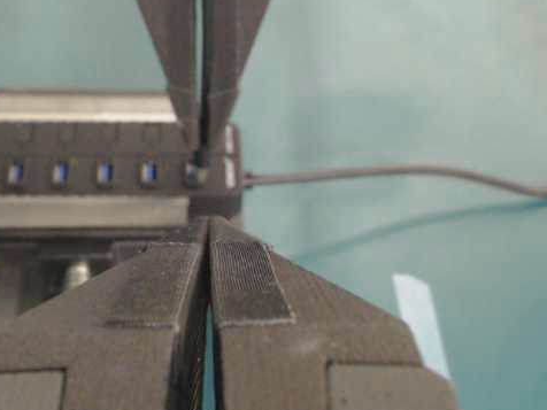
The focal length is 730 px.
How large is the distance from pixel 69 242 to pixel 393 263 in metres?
0.174

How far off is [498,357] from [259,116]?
195 millimetres

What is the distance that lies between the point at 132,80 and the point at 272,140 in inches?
3.88

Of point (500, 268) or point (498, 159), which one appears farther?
point (498, 159)

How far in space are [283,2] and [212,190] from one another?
0.714ft

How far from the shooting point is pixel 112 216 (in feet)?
1.104

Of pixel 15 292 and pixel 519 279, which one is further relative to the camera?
pixel 519 279

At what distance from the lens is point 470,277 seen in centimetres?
40.3

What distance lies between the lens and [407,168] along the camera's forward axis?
15.76 inches

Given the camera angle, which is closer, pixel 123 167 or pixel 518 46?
pixel 123 167

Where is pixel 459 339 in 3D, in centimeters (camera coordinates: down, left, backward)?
(6.9, -9.5, -38.1)

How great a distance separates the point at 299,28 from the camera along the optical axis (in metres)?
0.502

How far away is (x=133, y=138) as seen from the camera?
1.190 ft

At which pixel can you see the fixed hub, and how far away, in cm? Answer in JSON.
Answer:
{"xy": [37, 145], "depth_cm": 35.4}

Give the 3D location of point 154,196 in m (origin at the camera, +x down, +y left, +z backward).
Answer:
(-0.004, 0.056, -0.344)

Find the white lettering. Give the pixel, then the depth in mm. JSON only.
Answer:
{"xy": [230, 172], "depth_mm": 356}

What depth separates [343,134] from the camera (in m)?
0.451

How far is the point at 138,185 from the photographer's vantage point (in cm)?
34.6

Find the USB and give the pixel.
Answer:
(200, 170)

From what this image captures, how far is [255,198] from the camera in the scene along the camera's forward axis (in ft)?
1.374
